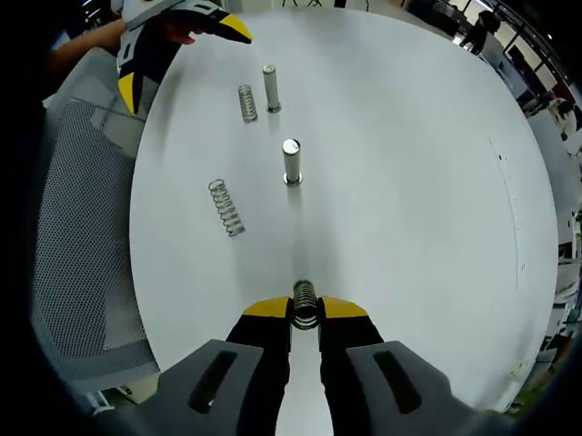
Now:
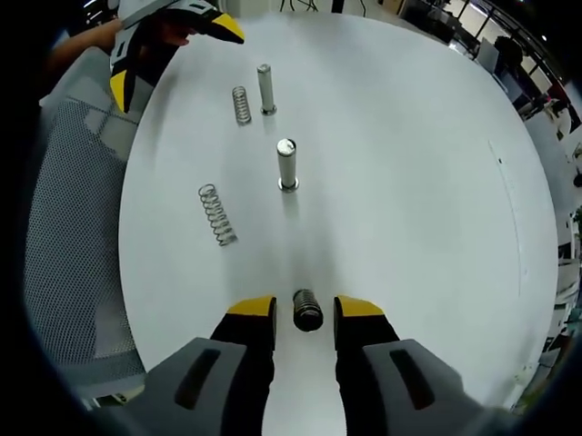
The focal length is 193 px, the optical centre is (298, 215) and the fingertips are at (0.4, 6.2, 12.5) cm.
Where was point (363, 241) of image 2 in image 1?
[363, 235]
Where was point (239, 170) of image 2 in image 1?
[246, 165]
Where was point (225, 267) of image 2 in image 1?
[234, 257]
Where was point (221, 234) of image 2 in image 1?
[230, 226]
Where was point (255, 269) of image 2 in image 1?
[262, 259]
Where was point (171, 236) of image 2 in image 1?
[182, 229]
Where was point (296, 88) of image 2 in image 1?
[300, 86]
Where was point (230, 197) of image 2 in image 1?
[238, 191]
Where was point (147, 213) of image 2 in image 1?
[158, 207]
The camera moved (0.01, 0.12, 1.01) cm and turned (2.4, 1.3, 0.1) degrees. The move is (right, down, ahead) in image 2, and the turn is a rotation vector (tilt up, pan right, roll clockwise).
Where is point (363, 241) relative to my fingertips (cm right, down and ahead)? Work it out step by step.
Match in image 1: (363, 235)
Lens distortion: small
Corrected for the turn = (363, 235) rotated by (-2.4, -1.3, -0.1) degrees = (359, 243)
Disparity in x = 359 − 363 = -4 px, too small to triangulate
Depth ≈ 15.2 cm
Right of the camera ≈ 5.4 cm
Down from the camera ≈ 2.1 cm
Offset = (right, down, depth) − fingertips = (5.4, 2.1, 15.2) − (0.4, 6.2, 12.5) = (5.0, -4.1, 2.7) cm
Would the fingertips close on that exact spot? no
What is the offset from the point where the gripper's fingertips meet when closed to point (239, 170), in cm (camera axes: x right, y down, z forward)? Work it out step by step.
Match in image 1: (246, 165)
Lens distortion: small
Corrected for the turn = (246, 165) rotated by (-2.4, -1.3, -0.1) degrees = (242, 173)
Disparity in x = 242 − 239 = 3 px, too small to triangulate
Depth ≈ 16.4 cm
Right of the camera ≈ -5.2 cm
Down from the camera ≈ -4.0 cm
Offset = (right, down, depth) − fingertips = (-5.2, -4.0, 16.4) − (0.4, 6.2, 12.5) = (-5.6, -10.2, 3.9) cm
Would the fingertips close on that exact spot? no
